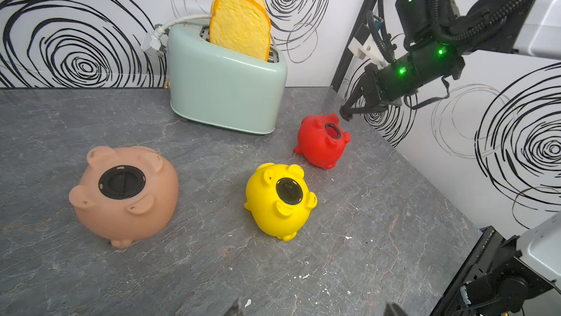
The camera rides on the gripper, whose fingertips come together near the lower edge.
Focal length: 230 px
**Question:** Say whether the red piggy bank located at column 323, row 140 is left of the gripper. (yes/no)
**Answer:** no

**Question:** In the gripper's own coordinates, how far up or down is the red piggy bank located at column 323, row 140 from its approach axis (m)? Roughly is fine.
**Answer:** 0.05 m down

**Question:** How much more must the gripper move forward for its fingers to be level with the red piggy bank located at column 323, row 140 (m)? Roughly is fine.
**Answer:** roughly 0.42 m

